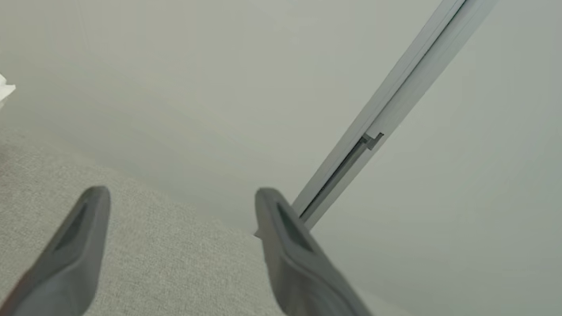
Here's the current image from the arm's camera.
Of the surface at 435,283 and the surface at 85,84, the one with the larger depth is the surface at 435,283.
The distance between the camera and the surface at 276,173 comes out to 74 centimetres.
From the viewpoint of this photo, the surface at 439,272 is 86 centimetres away.
